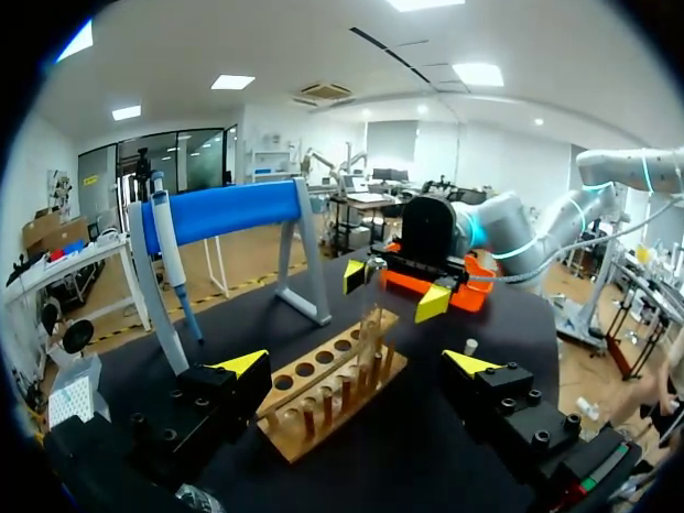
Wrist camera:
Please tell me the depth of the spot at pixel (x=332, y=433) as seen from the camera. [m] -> Estimated at 0.2 m.
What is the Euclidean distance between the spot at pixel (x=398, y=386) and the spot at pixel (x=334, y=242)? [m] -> I get 2.5 m.
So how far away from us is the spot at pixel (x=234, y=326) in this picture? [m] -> It's 0.4 m away.
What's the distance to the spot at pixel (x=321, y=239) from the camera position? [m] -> It's roughly 3.5 m from the lens.
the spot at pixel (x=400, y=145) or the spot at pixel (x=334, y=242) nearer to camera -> Looks like the spot at pixel (x=334, y=242).
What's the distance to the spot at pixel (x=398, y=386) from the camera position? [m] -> 0.3 m or so.
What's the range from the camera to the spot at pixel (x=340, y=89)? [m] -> Depth: 3.4 m.
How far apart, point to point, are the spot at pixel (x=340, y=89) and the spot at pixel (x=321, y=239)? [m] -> It's about 2.7 m.
